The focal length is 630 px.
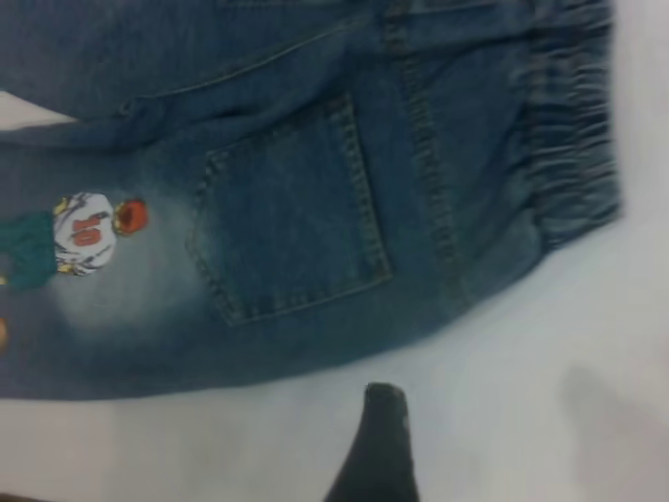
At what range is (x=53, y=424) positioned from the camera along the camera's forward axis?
1.538 feet

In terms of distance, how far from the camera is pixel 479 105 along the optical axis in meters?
0.358

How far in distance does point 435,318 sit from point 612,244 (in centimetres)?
10.0

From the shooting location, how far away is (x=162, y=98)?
0.449m

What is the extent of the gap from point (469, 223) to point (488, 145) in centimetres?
4.4

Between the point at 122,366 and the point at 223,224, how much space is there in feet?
0.402

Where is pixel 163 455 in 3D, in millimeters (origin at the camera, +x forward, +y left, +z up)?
(429, 111, -133)

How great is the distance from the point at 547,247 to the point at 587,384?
7.4 cm

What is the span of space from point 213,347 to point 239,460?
7.4 cm

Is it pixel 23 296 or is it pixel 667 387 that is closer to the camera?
pixel 667 387

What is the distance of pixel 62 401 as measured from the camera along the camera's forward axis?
466mm

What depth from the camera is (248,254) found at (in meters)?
0.414

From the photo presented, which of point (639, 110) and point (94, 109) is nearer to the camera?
point (639, 110)

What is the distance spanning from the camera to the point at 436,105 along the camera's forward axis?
14.45 inches

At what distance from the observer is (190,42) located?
43.7 cm

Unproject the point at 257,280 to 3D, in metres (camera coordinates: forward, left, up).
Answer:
(0.408, 0.046, -0.016)

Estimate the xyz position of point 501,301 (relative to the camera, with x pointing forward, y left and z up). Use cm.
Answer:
(35.3, -9.6, -2.5)

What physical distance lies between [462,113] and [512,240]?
7.7 cm

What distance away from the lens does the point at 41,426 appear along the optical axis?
47.3 centimetres

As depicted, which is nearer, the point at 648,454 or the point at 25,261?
the point at 648,454

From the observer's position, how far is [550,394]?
337mm
